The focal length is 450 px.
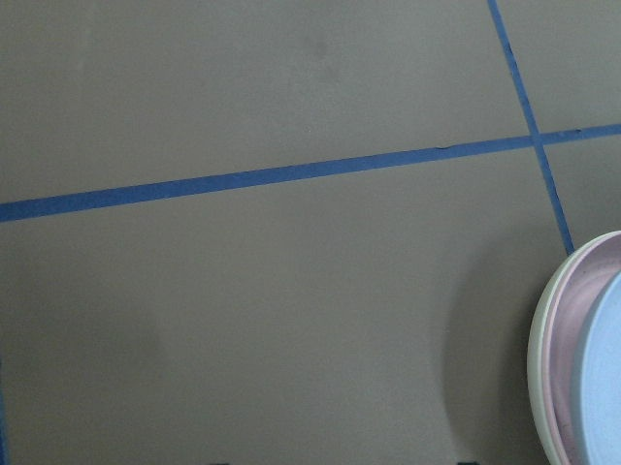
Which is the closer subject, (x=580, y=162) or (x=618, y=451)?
(x=618, y=451)

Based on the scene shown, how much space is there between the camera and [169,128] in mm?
273

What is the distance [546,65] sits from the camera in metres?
0.40

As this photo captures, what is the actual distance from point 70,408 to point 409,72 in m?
0.31

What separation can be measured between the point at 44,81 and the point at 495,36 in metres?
0.34

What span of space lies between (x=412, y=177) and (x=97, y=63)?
21.7cm

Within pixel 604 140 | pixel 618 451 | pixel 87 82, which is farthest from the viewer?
pixel 604 140

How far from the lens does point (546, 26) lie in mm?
408

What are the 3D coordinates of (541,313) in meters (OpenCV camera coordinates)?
(0.160, 0.054, 0.313)

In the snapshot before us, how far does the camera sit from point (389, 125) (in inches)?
12.90

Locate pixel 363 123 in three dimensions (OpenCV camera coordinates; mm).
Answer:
(37, -79, 321)

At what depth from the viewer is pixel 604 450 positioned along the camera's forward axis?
1.034 ft

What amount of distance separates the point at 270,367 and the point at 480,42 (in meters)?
0.31

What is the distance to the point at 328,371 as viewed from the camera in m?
0.28

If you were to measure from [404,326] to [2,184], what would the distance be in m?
0.25

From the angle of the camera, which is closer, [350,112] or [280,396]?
[280,396]

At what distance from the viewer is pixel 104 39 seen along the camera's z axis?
270 millimetres

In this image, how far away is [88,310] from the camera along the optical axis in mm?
240

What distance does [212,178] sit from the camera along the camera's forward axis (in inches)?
10.89

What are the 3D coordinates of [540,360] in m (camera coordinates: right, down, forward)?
(0.153, 0.084, 0.300)

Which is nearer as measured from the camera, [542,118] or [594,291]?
[594,291]

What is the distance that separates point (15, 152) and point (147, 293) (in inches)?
4.09

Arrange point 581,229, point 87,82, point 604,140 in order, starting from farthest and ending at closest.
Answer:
point 604,140 > point 581,229 > point 87,82
